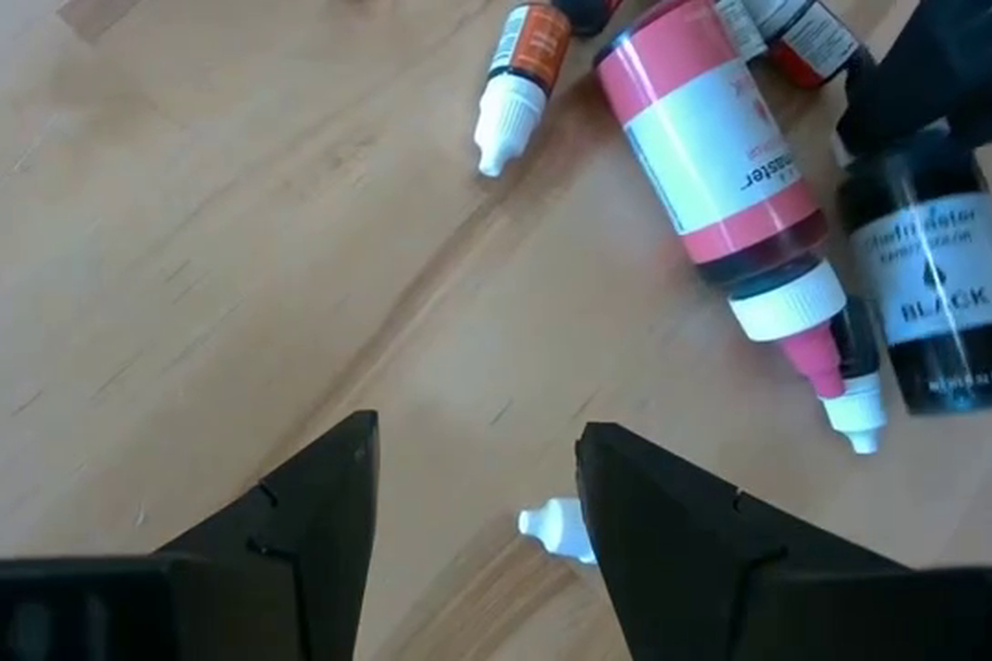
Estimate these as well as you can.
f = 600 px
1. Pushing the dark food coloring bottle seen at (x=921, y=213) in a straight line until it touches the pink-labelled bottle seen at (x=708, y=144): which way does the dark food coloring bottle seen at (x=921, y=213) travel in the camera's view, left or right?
Left.
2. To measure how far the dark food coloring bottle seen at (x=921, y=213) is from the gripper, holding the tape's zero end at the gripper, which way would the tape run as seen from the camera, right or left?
Right.
